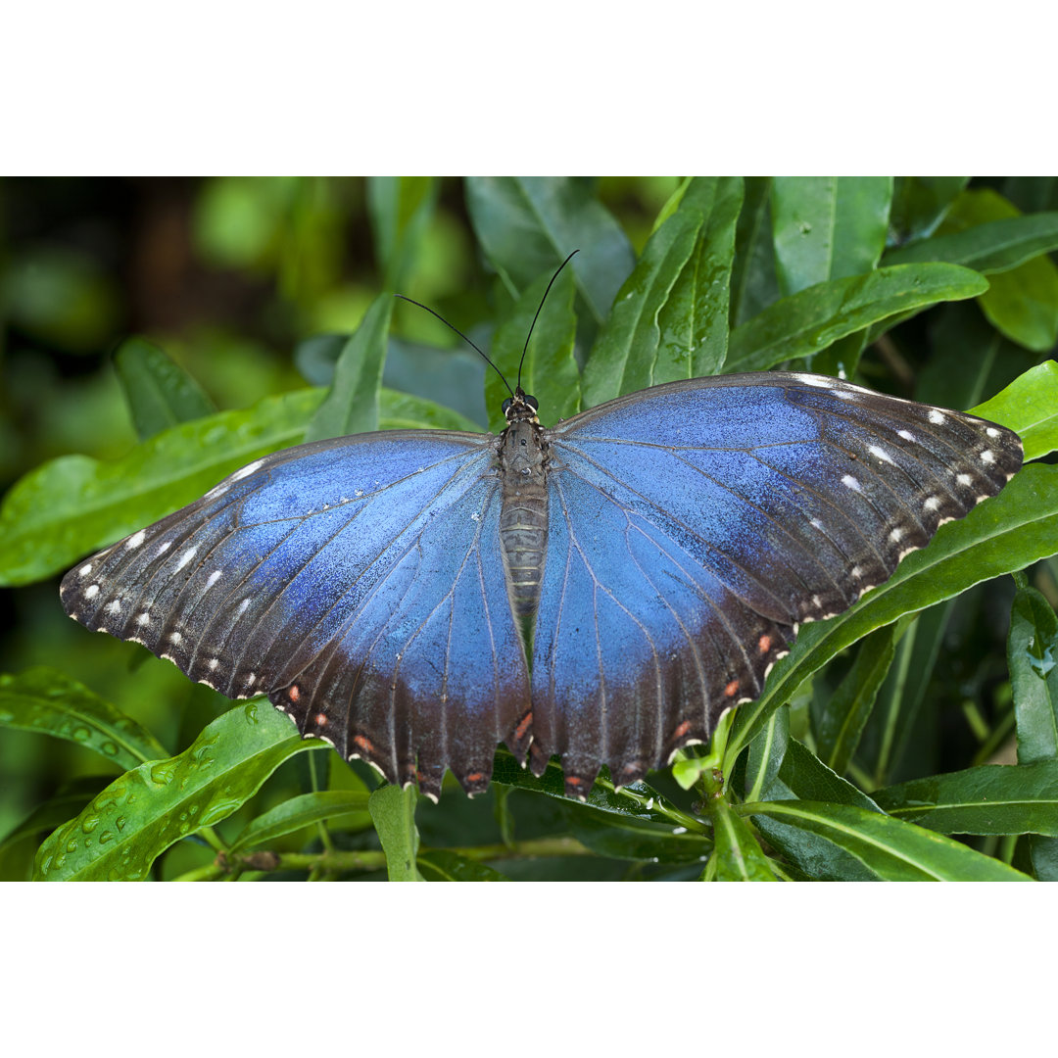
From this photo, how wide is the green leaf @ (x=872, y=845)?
0.3 inches

